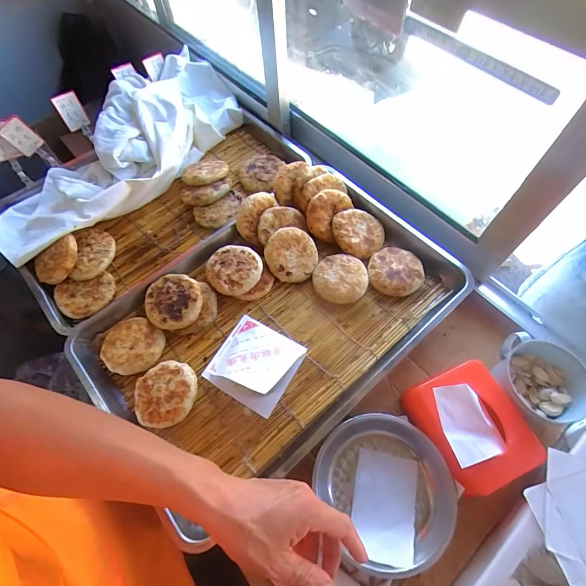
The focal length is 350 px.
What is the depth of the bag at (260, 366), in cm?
55.3
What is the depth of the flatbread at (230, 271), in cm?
61.3
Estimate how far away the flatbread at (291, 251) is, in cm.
62.7
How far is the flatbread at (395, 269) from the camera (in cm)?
62.6
